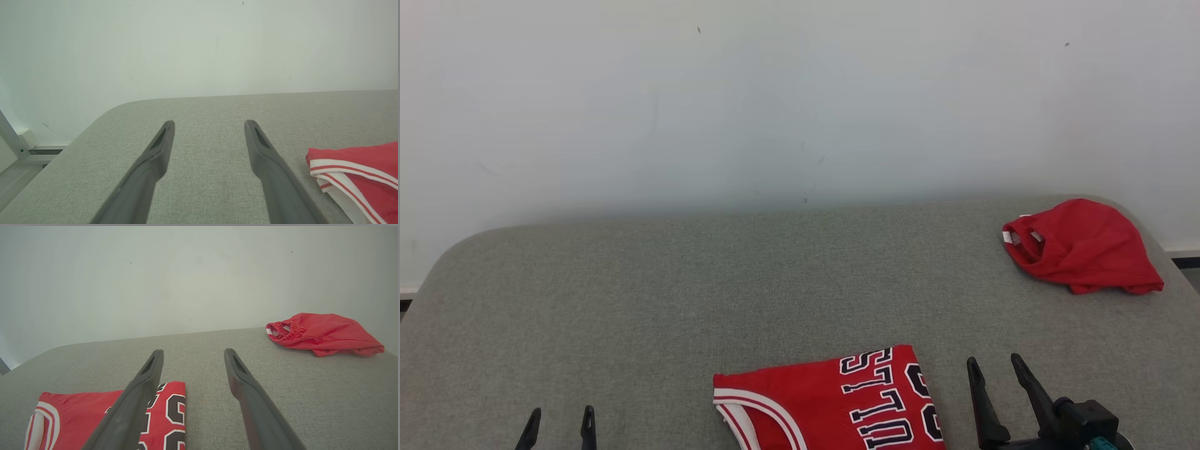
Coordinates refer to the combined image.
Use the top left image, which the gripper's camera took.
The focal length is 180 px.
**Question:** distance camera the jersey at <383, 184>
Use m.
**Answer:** I'd say 0.181 m.

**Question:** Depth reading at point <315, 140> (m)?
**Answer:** The camera is 0.283 m from point <315, 140>.

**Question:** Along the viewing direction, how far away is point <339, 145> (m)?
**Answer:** I'd say 0.266 m.

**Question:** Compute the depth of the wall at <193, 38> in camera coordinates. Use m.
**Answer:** Estimated at 0.619 m.

